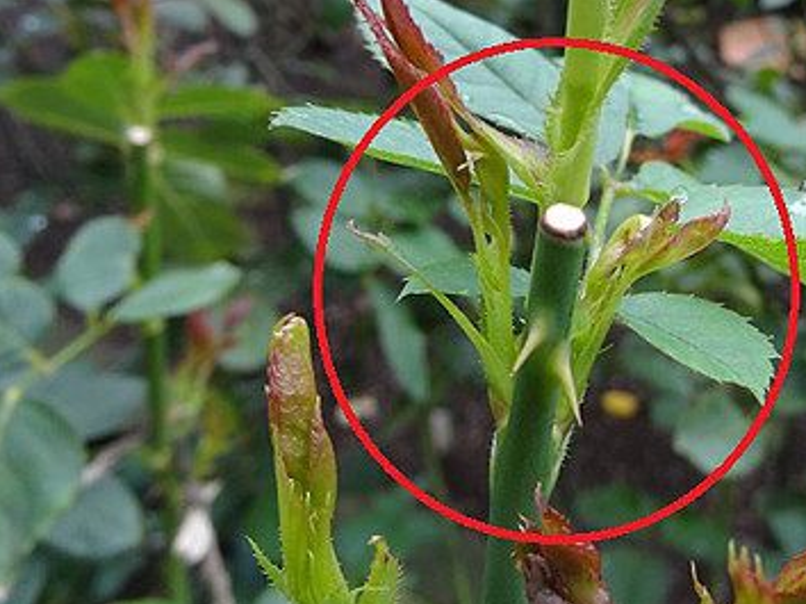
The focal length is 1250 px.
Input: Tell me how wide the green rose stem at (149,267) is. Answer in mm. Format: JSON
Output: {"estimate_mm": 5}
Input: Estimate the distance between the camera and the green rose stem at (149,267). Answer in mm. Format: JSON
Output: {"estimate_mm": 421}
